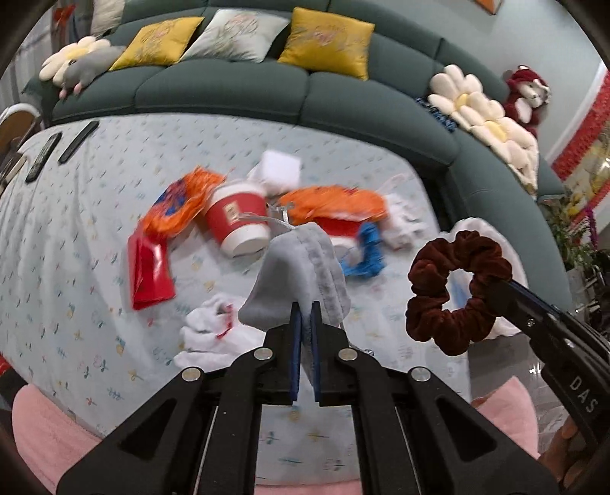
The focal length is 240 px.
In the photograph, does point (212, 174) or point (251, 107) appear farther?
point (251, 107)

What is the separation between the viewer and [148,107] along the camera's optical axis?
0.654m

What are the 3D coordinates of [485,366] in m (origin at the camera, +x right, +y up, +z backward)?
(0.721, -0.479, -0.644)

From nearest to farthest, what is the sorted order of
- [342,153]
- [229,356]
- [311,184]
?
[229,356] → [311,184] → [342,153]

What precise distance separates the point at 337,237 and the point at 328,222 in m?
0.024

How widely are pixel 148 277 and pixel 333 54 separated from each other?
1150mm

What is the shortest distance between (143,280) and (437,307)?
0.275 meters

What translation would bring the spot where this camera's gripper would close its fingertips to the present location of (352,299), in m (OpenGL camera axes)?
(0.056, -0.028, -0.143)

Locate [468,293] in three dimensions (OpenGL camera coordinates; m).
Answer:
(0.250, -0.072, -0.293)

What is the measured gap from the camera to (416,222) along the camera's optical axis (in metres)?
0.378

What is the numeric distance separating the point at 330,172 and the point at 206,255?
250 mm

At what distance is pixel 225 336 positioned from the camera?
20.8cm

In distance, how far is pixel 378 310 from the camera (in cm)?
27.4

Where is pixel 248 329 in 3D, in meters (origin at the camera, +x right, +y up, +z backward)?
(-0.057, -0.083, -0.219)

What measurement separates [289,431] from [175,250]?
239 millimetres

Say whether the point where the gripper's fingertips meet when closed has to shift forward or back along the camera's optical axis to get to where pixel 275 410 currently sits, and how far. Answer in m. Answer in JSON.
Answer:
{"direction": "forward", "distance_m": 0.058}

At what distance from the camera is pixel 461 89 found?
3.088 feet

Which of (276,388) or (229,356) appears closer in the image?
(276,388)

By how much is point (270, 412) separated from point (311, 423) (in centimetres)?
4.3

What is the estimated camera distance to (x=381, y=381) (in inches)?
2.43

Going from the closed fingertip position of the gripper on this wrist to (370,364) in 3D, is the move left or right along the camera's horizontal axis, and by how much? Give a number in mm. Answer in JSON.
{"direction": "right", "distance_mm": 22}

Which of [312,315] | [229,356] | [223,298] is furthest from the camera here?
[223,298]

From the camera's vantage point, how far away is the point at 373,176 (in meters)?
0.416

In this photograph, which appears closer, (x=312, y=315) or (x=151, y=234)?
(x=312, y=315)

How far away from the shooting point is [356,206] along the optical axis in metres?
0.282

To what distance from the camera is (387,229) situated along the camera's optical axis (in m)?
0.311

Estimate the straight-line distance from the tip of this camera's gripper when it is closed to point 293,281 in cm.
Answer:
2.1
